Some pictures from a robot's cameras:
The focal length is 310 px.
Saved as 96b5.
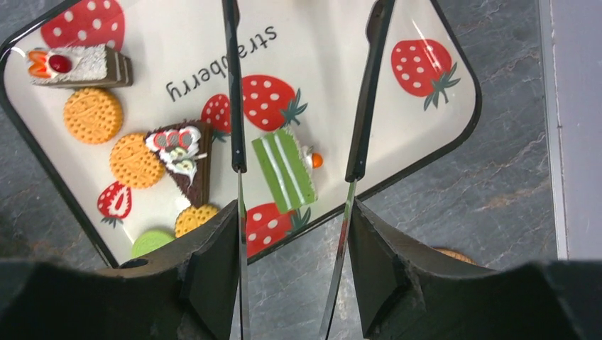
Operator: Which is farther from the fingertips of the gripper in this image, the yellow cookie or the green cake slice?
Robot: yellow cookie
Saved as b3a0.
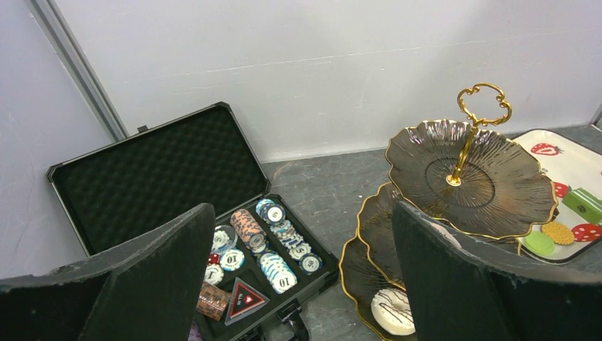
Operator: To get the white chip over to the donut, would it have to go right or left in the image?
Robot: right
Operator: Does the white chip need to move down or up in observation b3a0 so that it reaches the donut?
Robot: down
